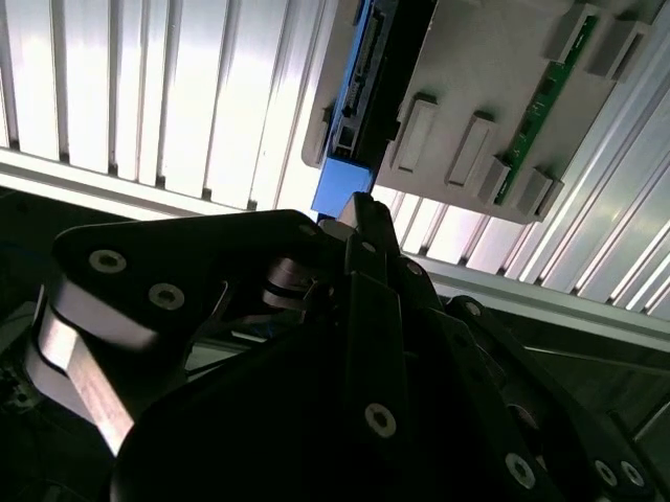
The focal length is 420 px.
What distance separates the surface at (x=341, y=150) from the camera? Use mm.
177
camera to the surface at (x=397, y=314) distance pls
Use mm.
94
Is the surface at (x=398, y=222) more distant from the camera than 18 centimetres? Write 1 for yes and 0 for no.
1
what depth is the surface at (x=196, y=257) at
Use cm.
8.7
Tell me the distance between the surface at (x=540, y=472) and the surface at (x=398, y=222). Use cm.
30.3
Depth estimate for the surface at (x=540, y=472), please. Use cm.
6.8
